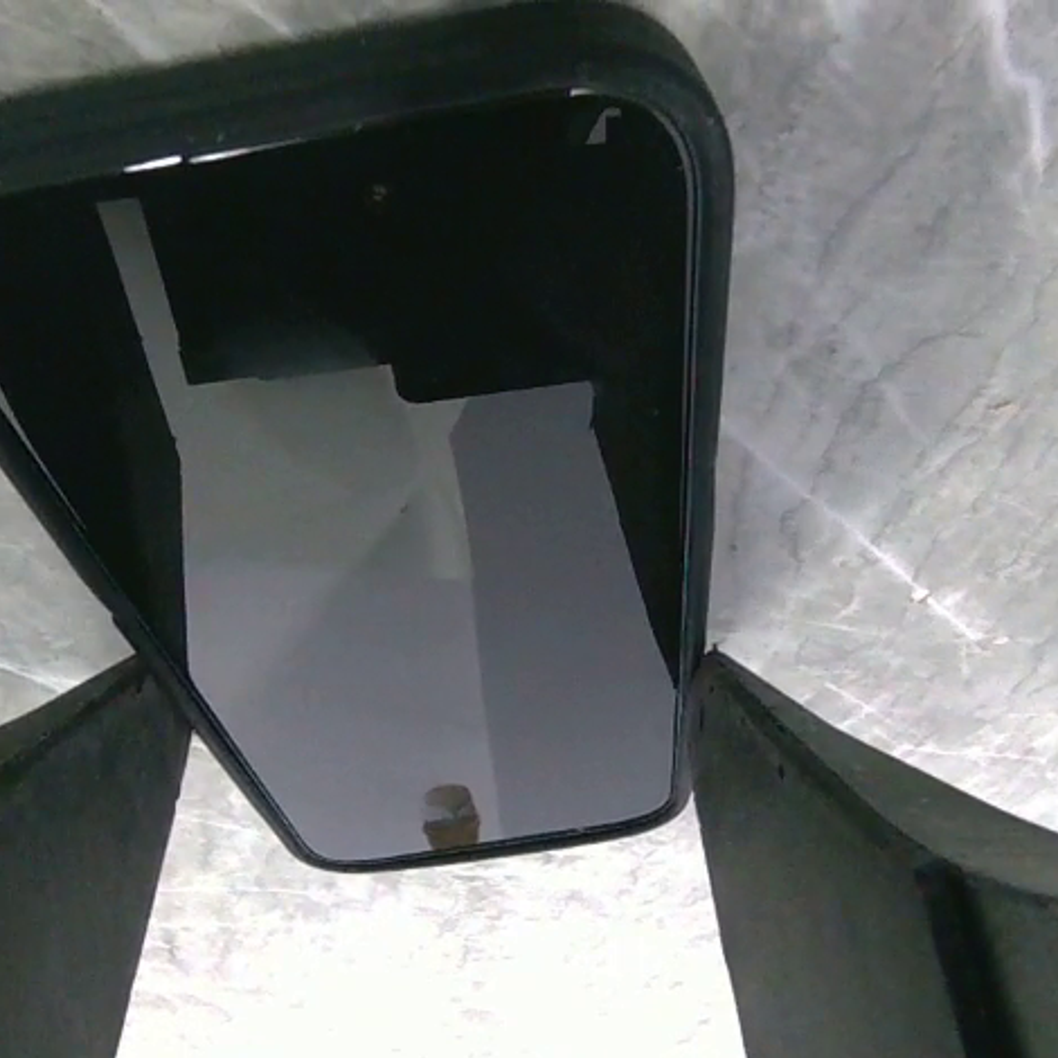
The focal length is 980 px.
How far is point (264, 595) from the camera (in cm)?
12.7
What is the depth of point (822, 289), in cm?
10.8
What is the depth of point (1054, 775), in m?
0.214
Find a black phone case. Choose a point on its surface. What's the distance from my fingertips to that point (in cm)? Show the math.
Where the fingertips would meet: pixel (439, 660), depth ≈ 14.9 cm
Black phone case: pixel (300, 91), depth ≈ 8.1 cm
Forward = object depth - fingertip depth = 8.1 - 14.9 = -6.8 cm
Right of the fingertips ≈ -0.9 cm
Down from the fingertips ≈ -5.5 cm
Straight-line distance = sqrt(forward^2 + right^2 + down^2) = sqrt((-6.8)^2 + (-0.9)^2 + (-5.5)^2) = 8.8 cm
